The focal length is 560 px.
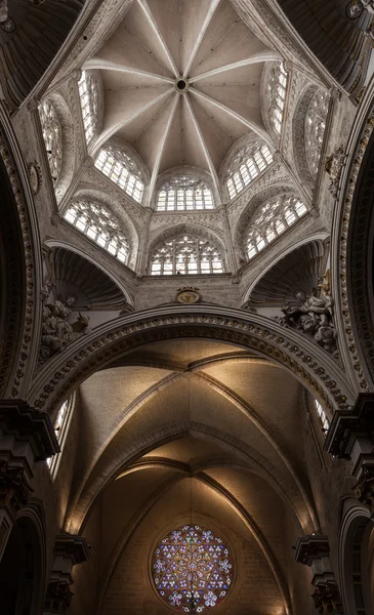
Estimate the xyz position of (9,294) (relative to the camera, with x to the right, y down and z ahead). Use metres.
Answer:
(-4.44, -0.32, 14.02)

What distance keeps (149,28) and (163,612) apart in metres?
22.7

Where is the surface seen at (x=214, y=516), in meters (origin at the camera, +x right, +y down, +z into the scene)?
(1.22, 9.23, 24.81)

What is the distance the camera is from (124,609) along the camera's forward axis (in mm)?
22172

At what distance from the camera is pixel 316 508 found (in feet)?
58.6

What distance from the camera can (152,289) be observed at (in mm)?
17062

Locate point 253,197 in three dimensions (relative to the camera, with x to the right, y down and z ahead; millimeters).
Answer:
(2354, -3894, 19812)

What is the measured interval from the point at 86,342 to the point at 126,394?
516cm

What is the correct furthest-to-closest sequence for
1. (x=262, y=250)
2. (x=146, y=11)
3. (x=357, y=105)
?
1. (x=146, y=11)
2. (x=262, y=250)
3. (x=357, y=105)

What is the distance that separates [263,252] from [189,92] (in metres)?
9.74

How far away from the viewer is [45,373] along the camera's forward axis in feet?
45.9

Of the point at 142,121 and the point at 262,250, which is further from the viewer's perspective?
the point at 142,121

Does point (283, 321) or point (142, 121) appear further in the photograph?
point (142, 121)

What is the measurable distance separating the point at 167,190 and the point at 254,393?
9183 mm

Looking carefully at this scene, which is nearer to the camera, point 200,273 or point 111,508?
point 200,273

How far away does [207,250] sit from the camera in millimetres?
19625

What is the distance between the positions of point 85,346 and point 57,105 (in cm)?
839

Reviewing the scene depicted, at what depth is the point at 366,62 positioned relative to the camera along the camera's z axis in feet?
41.0

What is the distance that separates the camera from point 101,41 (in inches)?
760

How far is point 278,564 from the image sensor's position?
22.7 meters

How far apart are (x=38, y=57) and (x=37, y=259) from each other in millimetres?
4877

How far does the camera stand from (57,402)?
13750 mm

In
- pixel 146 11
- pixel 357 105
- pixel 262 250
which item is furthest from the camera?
pixel 146 11
